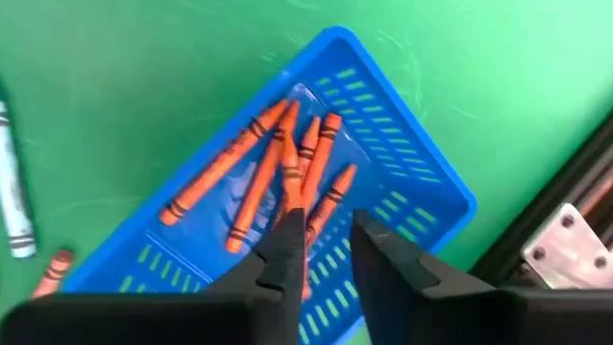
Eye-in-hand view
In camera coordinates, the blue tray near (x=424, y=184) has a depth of 17 centimetres.
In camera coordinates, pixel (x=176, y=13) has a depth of 16 centimetres.
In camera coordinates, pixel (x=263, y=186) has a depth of 18 centimetres.
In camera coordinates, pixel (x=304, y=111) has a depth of 18 centimetres.
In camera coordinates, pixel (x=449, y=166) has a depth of 15 centimetres.
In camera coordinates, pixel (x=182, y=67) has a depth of 16 centimetres.
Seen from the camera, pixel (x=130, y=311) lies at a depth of 3 centimetres.
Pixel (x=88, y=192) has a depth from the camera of 17 centimetres.
